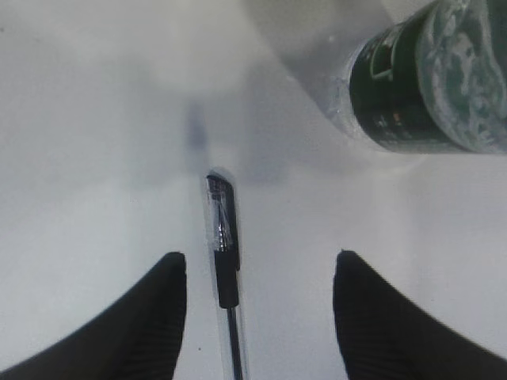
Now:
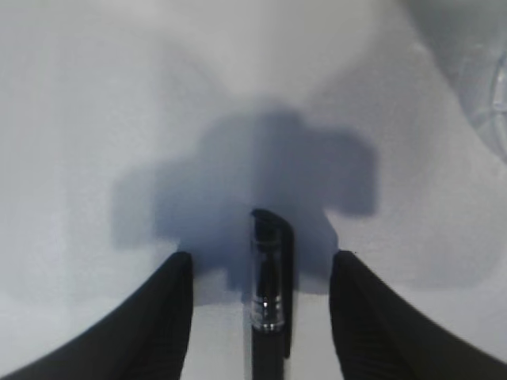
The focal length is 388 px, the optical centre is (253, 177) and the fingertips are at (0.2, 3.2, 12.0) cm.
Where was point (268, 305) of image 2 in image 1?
[222, 233]
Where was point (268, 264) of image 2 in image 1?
[219, 206]
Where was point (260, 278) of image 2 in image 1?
[216, 216]
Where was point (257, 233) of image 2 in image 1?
[211, 188]
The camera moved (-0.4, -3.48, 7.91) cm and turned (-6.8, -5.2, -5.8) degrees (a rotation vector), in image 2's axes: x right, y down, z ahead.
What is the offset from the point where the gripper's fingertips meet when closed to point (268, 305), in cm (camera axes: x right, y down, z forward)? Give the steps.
Same point in image 1: (222, 233)
Lens distortion: small
Without the rotation = (222, 233) rotated by (6.8, 5.2, 5.8) degrees = (254, 185)
Shift in y = 185 - 305 = -120 px
Pixels from centre = 185 - 177 = 8 px
Depth = (focal length × move down - pixels from centre × move ahead) / shift = (388 × (-3.48) - 8 × 7.91) / (-120) = (-1350.24 - 63.28) / (-120) = -1413.52 / (-120) = 11.8 cm
Right of the camera = (x - centre x) × depth / focal length = (268 - 253) × 11.8 / 388 = 0.5 cm
Down from the camera = (y - centre y) × depth / focal length = (305 - 177) × 11.8 / 388 = 3.9 cm
From the fingertips = (right, down, depth) - fingertips = (0.5, 3.9, 11.8) - (0.2, 3.2, 12.0) = (0.3, 0.7, -0.2) cm
Between the fingers? yes
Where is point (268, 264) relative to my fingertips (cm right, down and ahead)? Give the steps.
Same point in image 1: (219, 206)
Lens distortion: small
Without the rotation = (219, 206) rotated by (6.8, 5.2, 5.8) degrees = (254, 158)
Shift in y = 158 - 264 = -106 px
Pixels from centre = 158 - 177 = -19 px
Depth = (focal length × move down - pixels from centre × move ahead) / shift = (388 × (-3.48) - (-19) × 7.91) / (-106) = (-1350.24 - (-150.29)) / (-106) = -1199.95 / (-106) = 11.3 cm
Right of the camera = (x - centre x) × depth / focal length = (268 - 253) × 11.3 / 388 = 0.4 cm
Down from the camera = (y - centre y) × depth / focal length = (264 - 177) × 11.3 / 388 = 2.5 cm
From the fingertips = (right, down, depth) - fingertips = (0.4, 2.5, 11.3) - (0.2, 3.2, 12.0) = (0.2, -0.7, -0.7) cm
Between the fingers? yes
